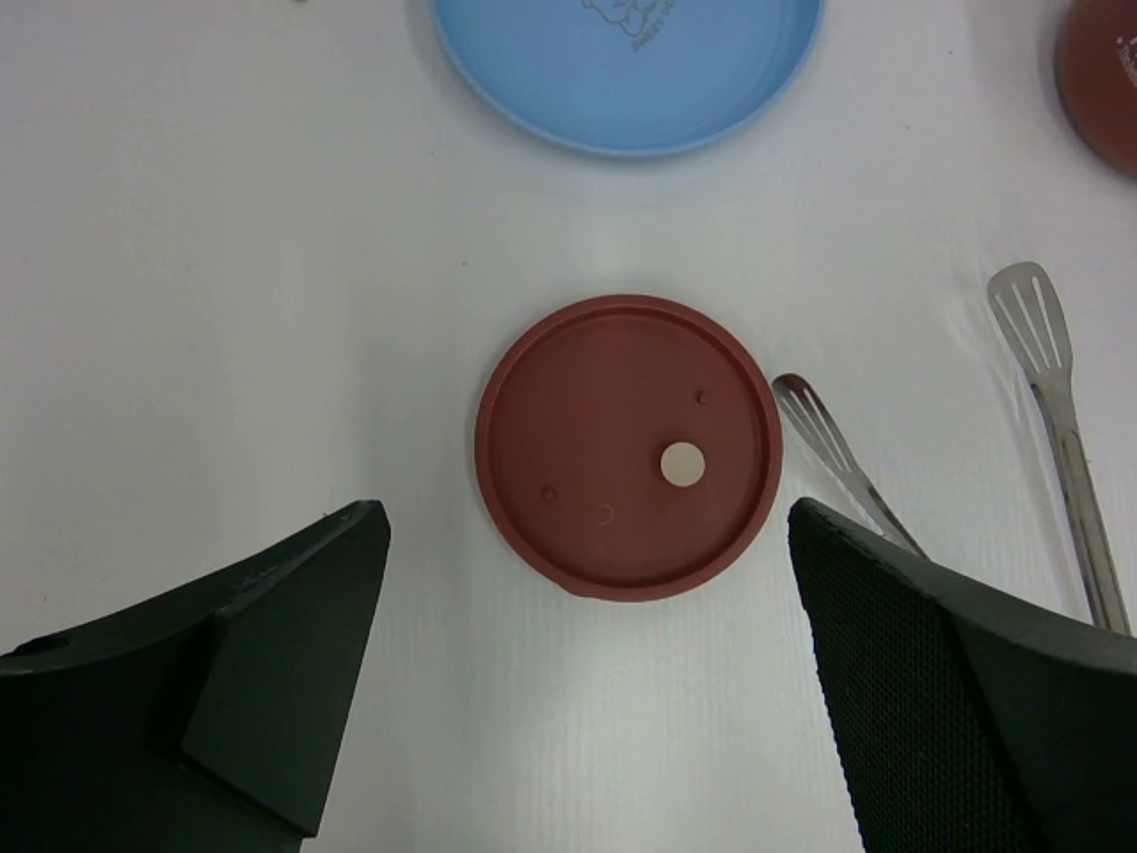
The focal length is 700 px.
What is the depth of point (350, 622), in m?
0.129
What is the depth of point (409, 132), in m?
0.348
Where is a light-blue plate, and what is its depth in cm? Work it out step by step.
Pixel: (629, 79)
Endpoints: (468, 78), (791, 78)
Span in the image = 791 - 468 = 323 px
Physical span: about 16.2 cm
Depth = focal length * physical span / span in the image = 700 * 16.2 / 323 = 35.1 cm
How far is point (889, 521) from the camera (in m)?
0.334
